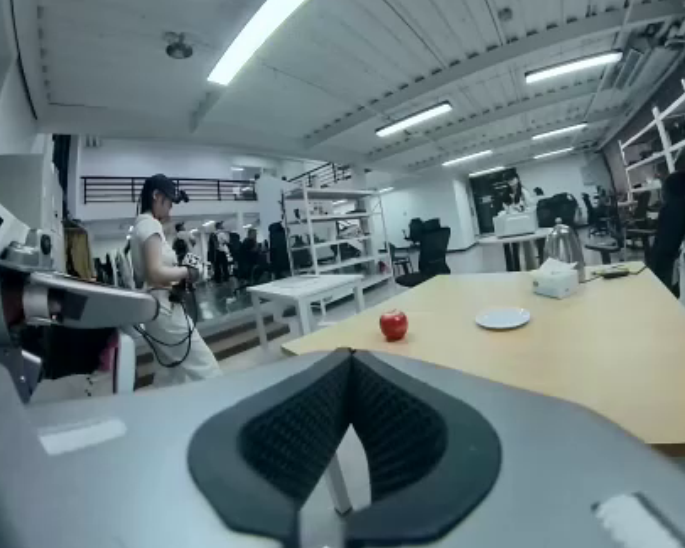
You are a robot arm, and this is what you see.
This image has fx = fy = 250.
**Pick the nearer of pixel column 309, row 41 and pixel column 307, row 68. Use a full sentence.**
Looking at pixel column 309, row 41 and pixel column 307, row 68, what sits nearer the lens is pixel column 309, row 41.

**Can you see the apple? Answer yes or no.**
yes

